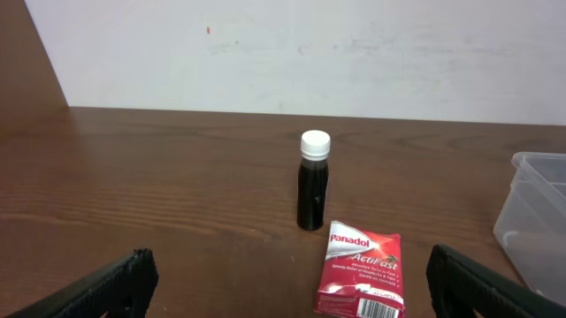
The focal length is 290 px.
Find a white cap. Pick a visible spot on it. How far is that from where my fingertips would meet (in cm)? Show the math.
Where the fingertips would meet: pixel (282, 261), depth ≈ 9.5 cm
White cap: pixel (315, 140), depth ≈ 28.7 cm
Ahead = object depth - fingertip depth = 28.7 - 9.5 = 19.2 cm
Right of the fingertips ≈ 3.1 cm
Down from the fingertips ≈ -5.4 cm
Distance = √(ahead² + right² + down²) = √(19.2² + 3.1² + (-5.4)²) = 20.2 cm
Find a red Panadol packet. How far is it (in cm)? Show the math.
Location: (360, 290)
Opposite edges: (324, 266), (402, 281)
Apparent span = √((402 - 324)² + (281 - 266)²) = 79 px
Actual span ≈ 6.6 cm
Distance from the camera = focal length · actual span / apparent span = 290 · 6.6 / 79 = 24.2 cm
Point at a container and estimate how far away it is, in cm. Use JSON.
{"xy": [529, 230], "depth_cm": 27.0}
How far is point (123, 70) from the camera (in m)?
0.601
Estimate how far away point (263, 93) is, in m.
0.596
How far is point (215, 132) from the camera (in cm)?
54.7
